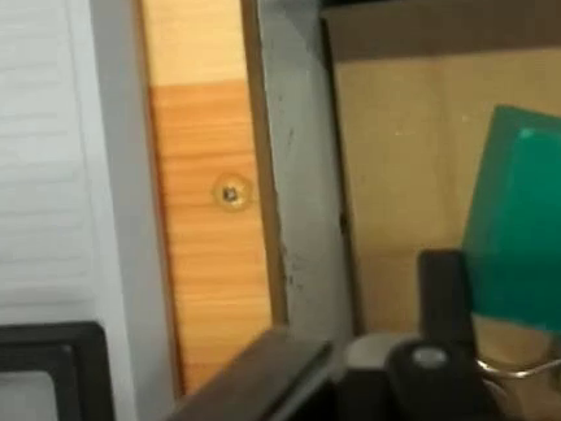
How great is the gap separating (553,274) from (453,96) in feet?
0.46

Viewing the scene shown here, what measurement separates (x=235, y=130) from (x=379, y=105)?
8.9 centimetres

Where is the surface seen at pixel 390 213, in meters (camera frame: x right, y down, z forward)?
(0.034, 0.001, 0.288)

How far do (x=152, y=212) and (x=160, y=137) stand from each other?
16 millimetres

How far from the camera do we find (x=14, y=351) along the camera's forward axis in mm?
195

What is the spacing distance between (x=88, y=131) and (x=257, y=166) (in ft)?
0.12

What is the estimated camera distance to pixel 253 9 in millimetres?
209

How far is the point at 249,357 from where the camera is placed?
4.84 inches

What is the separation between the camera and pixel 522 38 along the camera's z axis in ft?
0.88

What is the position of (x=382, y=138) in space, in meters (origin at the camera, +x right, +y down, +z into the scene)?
(0.031, -0.022, 0.284)

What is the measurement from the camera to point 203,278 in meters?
0.21

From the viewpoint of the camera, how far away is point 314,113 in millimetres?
263

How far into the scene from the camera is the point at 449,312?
0.14 m

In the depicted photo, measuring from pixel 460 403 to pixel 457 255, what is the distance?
0.167ft

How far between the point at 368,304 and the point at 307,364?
177 mm

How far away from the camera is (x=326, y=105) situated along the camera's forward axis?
0.920 feet

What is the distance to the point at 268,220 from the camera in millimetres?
208

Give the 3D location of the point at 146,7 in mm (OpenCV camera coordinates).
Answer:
(-27, -42, 204)
